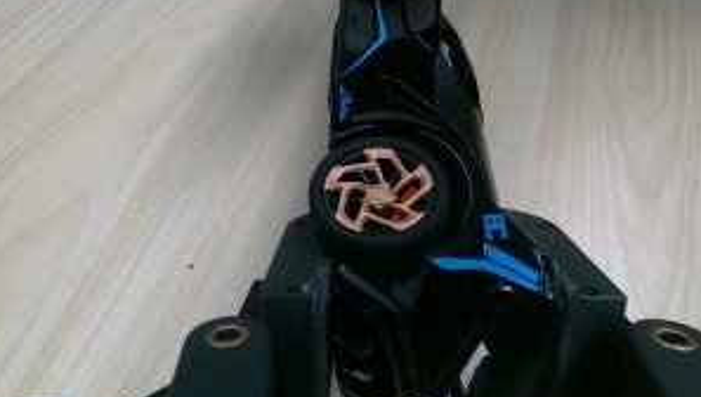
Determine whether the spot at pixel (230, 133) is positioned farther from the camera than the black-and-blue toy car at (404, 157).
Yes
